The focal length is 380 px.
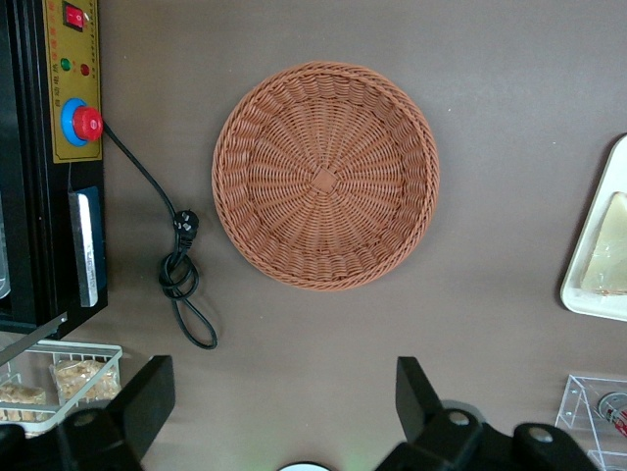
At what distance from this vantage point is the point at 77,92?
1.561 ft

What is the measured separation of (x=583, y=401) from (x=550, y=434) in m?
0.665

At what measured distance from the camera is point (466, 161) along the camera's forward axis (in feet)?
1.726

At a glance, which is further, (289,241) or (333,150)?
(289,241)

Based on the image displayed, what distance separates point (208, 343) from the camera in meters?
0.620

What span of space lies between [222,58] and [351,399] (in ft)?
1.825

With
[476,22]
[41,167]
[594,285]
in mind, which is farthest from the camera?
[594,285]

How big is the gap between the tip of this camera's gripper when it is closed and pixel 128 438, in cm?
6.7

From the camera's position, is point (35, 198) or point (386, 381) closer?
point (35, 198)

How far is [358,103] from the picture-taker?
0.501 meters

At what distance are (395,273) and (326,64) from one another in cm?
30.5

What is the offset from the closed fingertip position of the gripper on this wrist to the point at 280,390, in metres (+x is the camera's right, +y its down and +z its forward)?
(-0.047, 0.197, 0.471)

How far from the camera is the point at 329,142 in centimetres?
51.7

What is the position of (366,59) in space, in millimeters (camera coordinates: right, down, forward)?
(67, -239, 500)

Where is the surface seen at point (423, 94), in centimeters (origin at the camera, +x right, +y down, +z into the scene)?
(14.4, -19.5, 50.7)

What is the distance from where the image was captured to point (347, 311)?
59.3cm

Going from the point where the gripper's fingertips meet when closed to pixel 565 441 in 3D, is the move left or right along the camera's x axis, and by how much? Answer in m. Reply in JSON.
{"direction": "right", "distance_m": 0.074}

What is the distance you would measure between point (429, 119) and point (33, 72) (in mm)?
473

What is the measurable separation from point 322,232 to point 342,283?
0.265ft

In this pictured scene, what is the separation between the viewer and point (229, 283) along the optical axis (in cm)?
59.1

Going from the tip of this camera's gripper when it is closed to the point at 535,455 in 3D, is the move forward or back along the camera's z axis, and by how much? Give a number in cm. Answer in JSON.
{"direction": "back", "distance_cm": 7.5}

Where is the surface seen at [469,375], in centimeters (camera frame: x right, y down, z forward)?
(24.7, 21.7, 60.9)

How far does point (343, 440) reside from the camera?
2.144 feet

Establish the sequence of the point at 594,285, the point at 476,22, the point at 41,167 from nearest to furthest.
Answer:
the point at 41,167 → the point at 476,22 → the point at 594,285

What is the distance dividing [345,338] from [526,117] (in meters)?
0.410

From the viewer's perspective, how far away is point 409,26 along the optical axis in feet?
1.602
